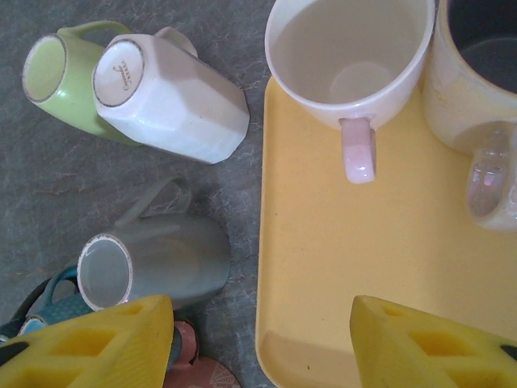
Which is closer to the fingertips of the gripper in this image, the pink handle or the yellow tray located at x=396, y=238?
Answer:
the pink handle
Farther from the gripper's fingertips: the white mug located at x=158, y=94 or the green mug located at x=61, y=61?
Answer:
the green mug
